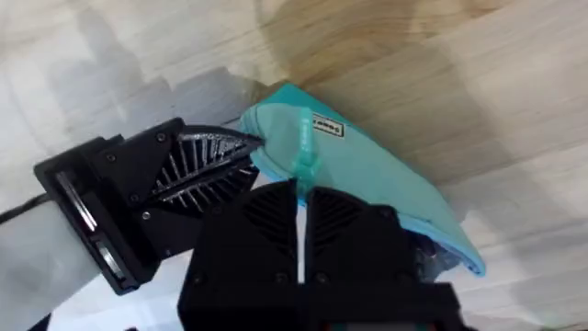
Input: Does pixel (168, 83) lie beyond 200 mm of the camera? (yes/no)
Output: Yes
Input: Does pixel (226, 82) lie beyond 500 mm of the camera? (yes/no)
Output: No
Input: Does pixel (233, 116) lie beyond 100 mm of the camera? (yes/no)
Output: Yes
